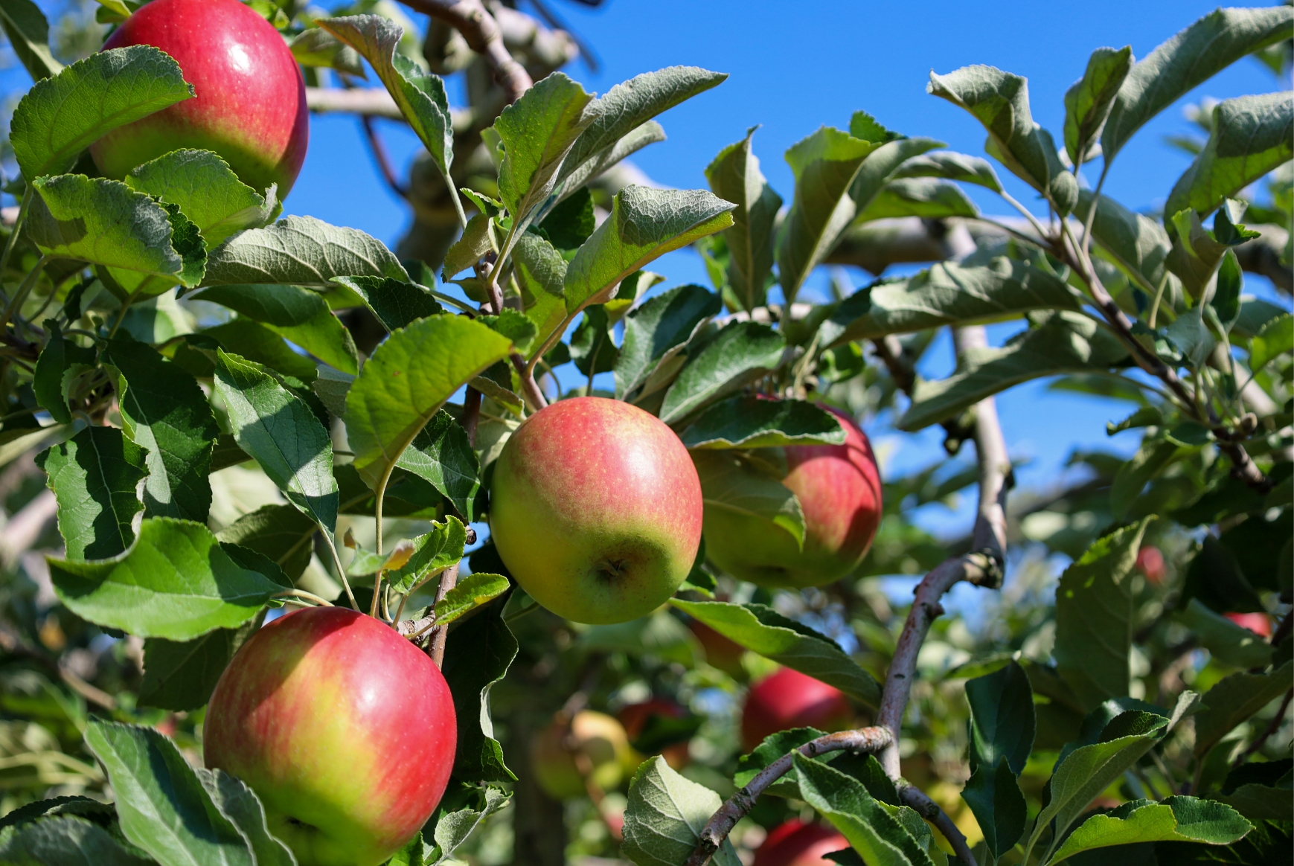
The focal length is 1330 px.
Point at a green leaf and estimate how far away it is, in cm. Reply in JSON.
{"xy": [946, 300], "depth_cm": 55.4}
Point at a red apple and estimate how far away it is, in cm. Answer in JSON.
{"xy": [595, 509], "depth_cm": 38.6}
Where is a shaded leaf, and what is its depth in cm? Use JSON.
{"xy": [787, 645], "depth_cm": 44.8}
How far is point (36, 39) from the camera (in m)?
0.507
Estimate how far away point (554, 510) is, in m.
0.387
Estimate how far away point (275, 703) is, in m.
0.339
